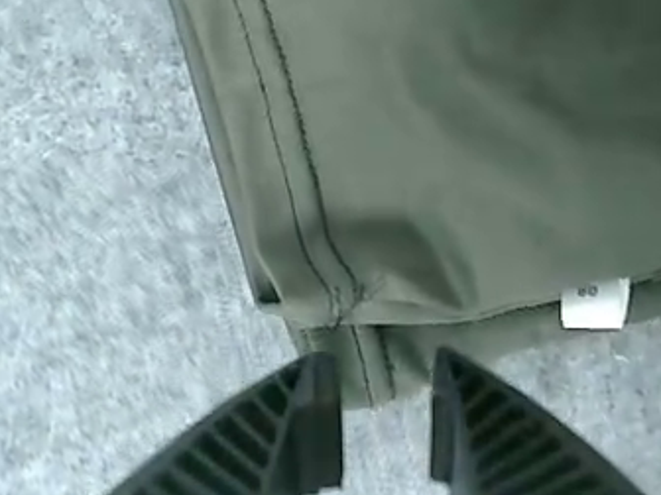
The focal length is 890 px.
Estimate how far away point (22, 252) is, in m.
0.244
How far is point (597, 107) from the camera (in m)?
0.221
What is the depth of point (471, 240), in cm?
22.8
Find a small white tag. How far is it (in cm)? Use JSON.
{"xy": [597, 307], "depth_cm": 22.6}
